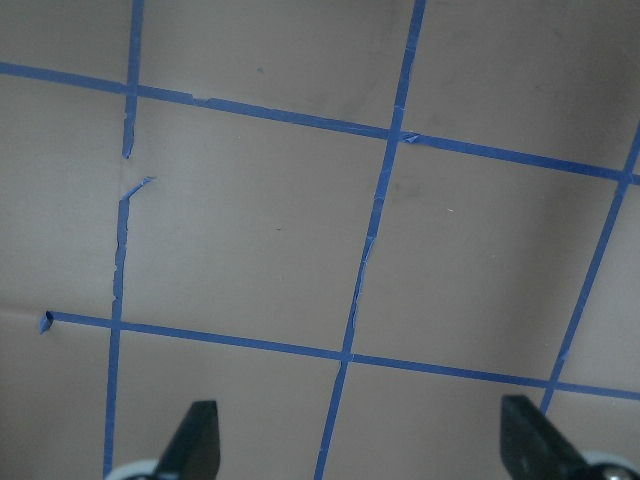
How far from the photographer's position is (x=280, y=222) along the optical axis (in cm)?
45.8

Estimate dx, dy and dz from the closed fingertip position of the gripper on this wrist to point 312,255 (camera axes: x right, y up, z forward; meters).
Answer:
(-0.021, 0.044, 0.309)

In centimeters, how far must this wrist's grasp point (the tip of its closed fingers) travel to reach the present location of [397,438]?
41.8

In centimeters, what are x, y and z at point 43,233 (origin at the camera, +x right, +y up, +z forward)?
(-27.2, 0.8, 45.3)

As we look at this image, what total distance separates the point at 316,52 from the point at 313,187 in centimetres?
12.2

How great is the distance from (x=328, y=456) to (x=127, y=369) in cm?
24.7

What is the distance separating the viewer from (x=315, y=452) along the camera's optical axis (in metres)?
0.536

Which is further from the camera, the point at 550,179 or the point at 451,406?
the point at 451,406

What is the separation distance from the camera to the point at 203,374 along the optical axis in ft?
1.649

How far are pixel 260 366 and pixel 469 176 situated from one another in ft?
0.962

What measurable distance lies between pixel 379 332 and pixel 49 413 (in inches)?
14.73

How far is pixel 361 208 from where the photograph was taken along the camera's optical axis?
457mm

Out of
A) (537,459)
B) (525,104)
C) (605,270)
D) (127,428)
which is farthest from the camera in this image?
(127,428)

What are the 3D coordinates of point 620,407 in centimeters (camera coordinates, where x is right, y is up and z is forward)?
(34.6, -19.2, 53.3)

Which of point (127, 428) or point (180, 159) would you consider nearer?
point (180, 159)

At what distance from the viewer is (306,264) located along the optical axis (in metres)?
0.471

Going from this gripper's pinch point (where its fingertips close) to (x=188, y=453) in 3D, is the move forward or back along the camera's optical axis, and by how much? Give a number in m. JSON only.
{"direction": "back", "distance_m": 0.045}

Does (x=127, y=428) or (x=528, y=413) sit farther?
(x=127, y=428)

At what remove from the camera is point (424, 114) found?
434mm

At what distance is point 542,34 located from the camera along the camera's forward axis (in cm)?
41.8

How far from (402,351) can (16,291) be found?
405 millimetres

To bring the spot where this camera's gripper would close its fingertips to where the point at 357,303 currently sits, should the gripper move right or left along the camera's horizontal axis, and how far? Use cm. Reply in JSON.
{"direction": "right", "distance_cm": 2.6}

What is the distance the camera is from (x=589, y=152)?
449 millimetres

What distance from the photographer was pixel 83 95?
41.9 cm

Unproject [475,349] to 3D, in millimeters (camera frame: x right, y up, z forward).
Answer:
(168, -118, 506)

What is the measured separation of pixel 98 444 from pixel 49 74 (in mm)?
395

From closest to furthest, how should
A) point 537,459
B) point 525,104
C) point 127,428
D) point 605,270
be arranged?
1. point 537,459
2. point 525,104
3. point 605,270
4. point 127,428
